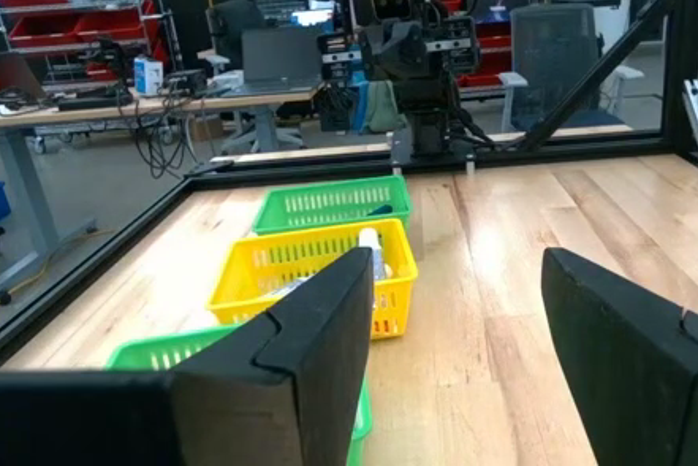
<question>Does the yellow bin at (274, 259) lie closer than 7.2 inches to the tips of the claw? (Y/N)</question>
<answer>N</answer>
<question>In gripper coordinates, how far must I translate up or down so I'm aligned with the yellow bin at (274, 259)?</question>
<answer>down by 6.5 inches</answer>
